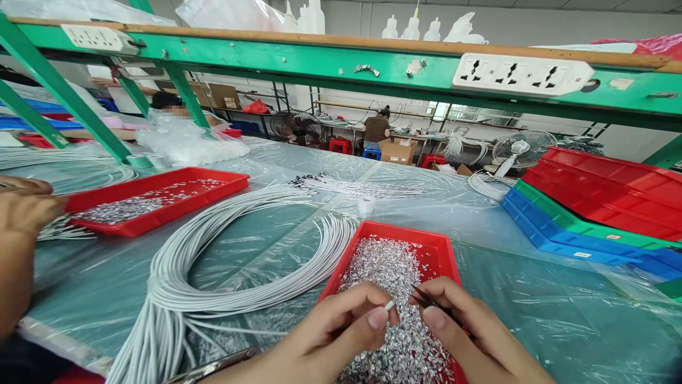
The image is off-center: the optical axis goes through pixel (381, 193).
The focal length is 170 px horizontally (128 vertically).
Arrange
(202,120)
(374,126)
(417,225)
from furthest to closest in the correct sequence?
(374,126) > (202,120) > (417,225)

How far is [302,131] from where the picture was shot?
4.640 ft

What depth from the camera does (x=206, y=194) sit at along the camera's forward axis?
0.537 metres

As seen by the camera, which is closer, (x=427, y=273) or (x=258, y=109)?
(x=427, y=273)

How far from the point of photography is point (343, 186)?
2.548ft

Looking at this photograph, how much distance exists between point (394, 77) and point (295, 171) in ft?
2.380

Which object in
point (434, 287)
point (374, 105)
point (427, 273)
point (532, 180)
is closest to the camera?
point (434, 287)

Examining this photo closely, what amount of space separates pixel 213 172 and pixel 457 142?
2.713m

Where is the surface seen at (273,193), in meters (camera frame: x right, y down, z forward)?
(-0.402, -0.002, 0.623)

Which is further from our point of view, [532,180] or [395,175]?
[395,175]

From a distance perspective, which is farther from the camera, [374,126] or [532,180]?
[374,126]

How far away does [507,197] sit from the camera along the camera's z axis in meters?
0.755

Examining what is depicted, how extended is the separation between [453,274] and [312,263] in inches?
11.98

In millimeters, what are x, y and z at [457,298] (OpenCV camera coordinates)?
(62, 113, 135)

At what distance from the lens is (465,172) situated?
190.5 centimetres

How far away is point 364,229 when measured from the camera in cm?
48.9

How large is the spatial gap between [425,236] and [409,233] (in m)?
0.047

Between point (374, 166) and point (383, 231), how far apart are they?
0.691m

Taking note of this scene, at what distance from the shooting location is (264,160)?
0.963 meters

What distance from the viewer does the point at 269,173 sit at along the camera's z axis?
0.804 m

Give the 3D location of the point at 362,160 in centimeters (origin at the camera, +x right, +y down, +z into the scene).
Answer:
(-13.0, -29.6, 113.5)

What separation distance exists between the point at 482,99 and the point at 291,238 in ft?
2.398

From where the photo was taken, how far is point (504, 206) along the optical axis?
74.8 centimetres
